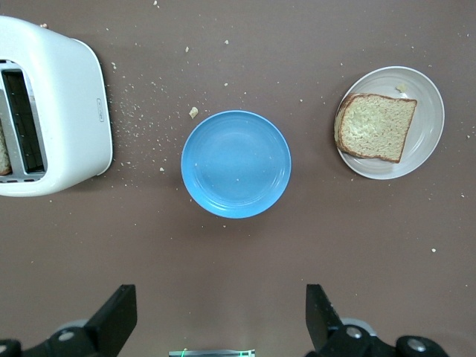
Input: After flipping this image so top swaps with bottom, is the top slice at <372, 123> on the left or right?
Output: right
Input: If the toaster at <55, 128> and the top slice at <372, 123> traded places, would the toaster at <55, 128> end up to the right or left of the top slice at <372, 123>?
Output: right
Input: Which side of centre, left or right, is the only one the toaster at <55, 128> is present in?
Output: left
